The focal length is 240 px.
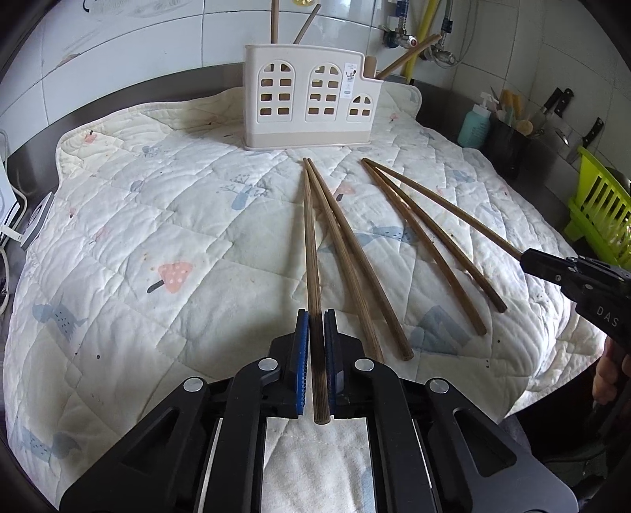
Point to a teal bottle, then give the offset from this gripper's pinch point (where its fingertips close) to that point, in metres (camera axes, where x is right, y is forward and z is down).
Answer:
[473, 126], offset (0.374, 0.303, -0.343)

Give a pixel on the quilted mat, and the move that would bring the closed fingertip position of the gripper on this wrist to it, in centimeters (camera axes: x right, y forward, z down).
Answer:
(158, 221), offset (-14.4, 5.4, -6.6)

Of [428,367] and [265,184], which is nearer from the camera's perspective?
[428,367]

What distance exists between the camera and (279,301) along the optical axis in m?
0.150

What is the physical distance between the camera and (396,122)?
18.44 inches

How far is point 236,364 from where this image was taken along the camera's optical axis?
119 mm

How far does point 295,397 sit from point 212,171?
9.99 inches

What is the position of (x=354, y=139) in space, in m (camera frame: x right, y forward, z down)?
(0.055, 0.332, -0.173)

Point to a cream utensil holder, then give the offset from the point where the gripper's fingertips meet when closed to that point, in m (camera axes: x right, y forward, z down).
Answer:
[312, 106], offset (-0.007, 0.140, -0.225)

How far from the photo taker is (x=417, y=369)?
0.126m

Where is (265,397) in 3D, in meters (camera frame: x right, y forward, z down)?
(-0.016, 0.066, 0.045)

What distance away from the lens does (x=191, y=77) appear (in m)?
0.278

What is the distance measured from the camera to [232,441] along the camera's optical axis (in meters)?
0.043

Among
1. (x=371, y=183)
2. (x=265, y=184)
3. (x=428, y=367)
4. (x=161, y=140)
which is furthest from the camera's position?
(x=161, y=140)

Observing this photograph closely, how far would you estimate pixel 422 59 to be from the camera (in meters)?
0.416

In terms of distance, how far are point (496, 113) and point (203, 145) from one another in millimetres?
633

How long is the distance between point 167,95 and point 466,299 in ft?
1.584

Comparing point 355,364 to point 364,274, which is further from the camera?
point 364,274

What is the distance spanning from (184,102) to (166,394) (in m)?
0.386

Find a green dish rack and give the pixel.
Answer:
(600, 213)

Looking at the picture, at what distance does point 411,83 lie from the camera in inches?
17.66
